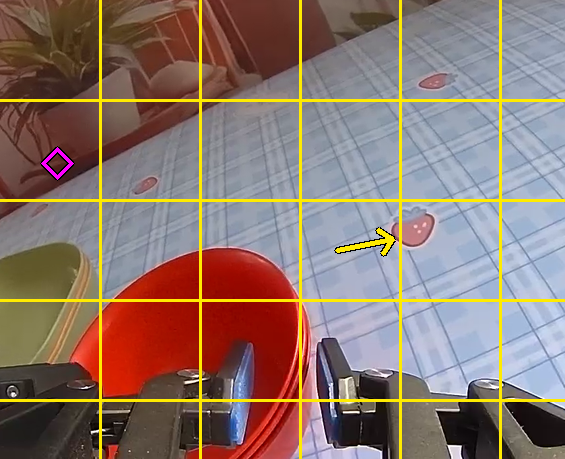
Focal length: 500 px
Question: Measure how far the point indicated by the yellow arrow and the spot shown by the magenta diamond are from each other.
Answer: 57.2cm.

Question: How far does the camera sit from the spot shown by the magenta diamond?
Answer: 68.2cm.

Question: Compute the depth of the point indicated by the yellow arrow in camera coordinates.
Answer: 27.4cm.

